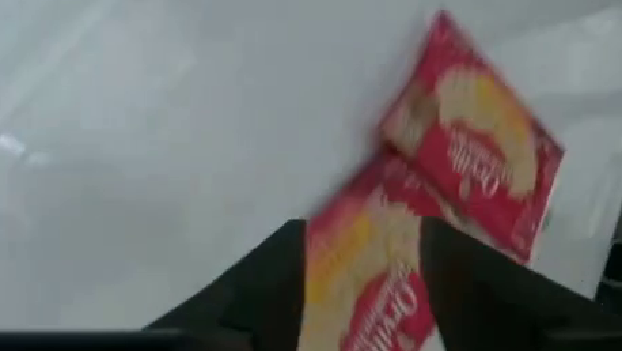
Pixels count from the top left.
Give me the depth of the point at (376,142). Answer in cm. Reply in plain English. From the lens, the point at (376,142) is about 27.2cm away.
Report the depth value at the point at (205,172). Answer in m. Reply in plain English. From the lens, the point at (205,172) is about 0.222m away.
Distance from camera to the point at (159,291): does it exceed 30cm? no
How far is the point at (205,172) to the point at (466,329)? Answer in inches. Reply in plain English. The point at (205,172) and the point at (466,329) sit about 6.6in from each other.
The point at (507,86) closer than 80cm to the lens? yes
